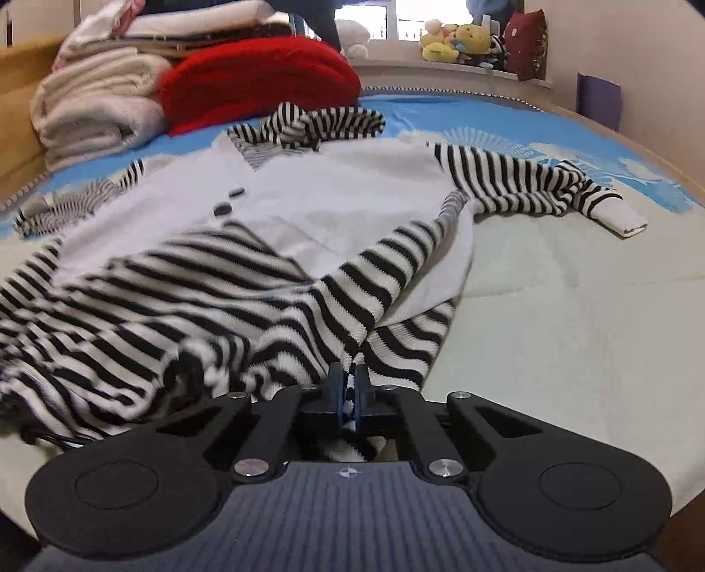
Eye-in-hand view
Does point (601, 357) lie beyond 0.12 m of the camera?
(1) Yes
(2) No

(1)

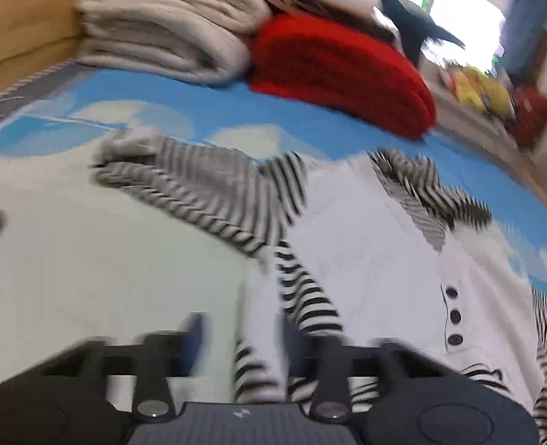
Does point (492, 193) lie beyond 0.6 m of the camera?
(1) Yes
(2) No

(1)

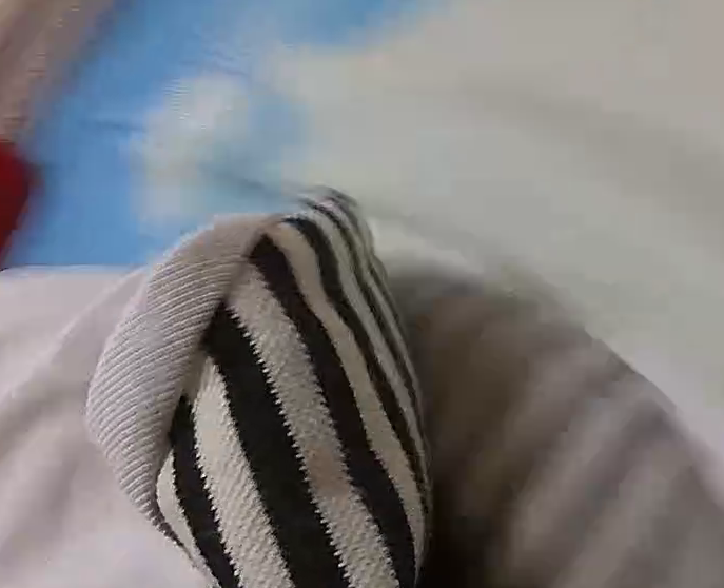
Does point (47, 236) lie beyond 0.39 m of the camera?
(1) No
(2) Yes

(2)

